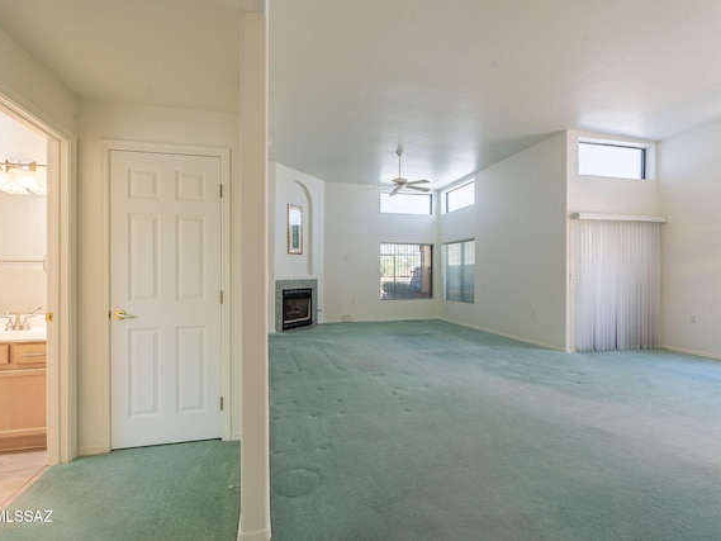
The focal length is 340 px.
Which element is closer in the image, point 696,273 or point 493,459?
point 493,459

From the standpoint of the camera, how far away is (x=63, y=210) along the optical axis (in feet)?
7.57

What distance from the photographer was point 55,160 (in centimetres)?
230

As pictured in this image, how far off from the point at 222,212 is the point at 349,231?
6.06 m

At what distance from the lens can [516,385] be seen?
3933mm

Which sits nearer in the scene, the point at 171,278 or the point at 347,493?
the point at 347,493

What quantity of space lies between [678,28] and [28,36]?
16.1 feet

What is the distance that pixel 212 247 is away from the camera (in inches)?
105

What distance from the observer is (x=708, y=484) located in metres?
2.20

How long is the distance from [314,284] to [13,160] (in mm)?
5694

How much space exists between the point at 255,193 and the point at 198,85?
134 cm

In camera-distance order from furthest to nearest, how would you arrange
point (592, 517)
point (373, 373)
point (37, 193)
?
point (373, 373)
point (37, 193)
point (592, 517)

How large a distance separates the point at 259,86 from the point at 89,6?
968mm

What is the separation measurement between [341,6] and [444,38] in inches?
40.4

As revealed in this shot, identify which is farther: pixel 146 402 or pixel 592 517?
pixel 146 402

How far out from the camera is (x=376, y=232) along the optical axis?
8883 millimetres

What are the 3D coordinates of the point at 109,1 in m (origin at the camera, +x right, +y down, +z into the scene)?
(-1.23, -1.31, 1.63)

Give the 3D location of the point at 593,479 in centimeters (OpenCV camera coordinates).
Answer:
(147, 132, 223)

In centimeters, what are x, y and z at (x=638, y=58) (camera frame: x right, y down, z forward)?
(280, -215, 360)

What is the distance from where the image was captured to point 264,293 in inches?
64.2

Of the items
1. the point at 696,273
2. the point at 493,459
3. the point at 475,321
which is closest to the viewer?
the point at 493,459

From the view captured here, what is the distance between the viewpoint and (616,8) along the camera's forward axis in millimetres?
2897

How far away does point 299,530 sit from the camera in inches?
68.8
